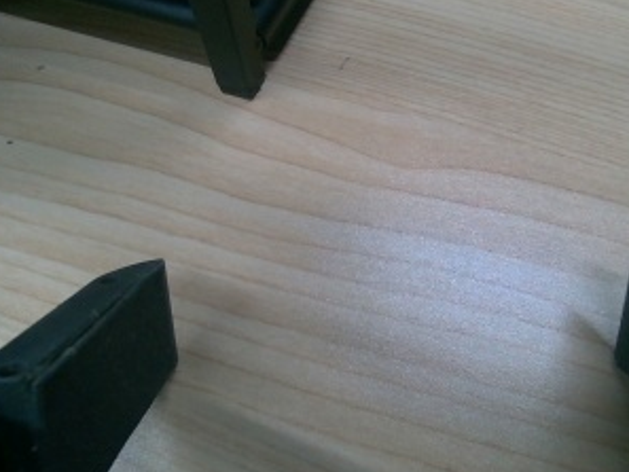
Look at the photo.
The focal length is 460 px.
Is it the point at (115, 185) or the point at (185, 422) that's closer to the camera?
the point at (185, 422)
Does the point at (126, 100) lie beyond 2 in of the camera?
yes
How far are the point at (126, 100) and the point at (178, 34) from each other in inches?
1.1 in
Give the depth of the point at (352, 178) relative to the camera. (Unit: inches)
4.6 in
